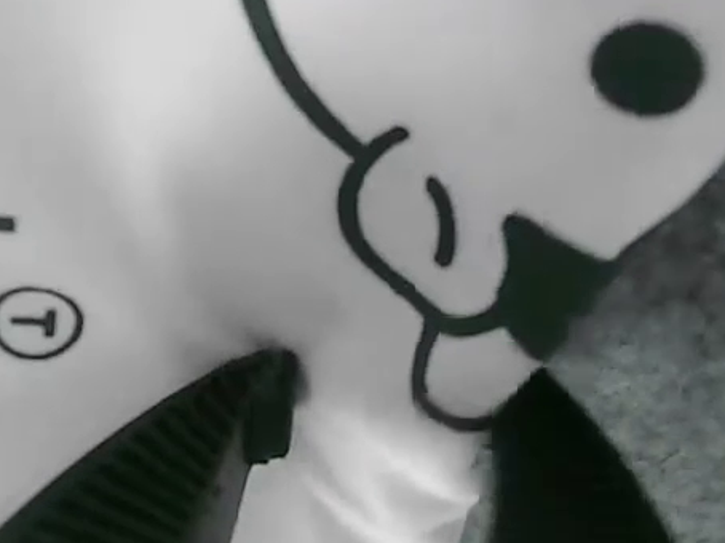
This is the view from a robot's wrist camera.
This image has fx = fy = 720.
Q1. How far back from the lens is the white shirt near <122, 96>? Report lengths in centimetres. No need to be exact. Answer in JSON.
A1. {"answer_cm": 10}

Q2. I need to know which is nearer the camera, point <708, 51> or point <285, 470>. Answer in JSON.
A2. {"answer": "point <708, 51>"}

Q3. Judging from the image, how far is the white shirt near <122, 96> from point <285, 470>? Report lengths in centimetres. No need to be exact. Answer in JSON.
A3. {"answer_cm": 8}

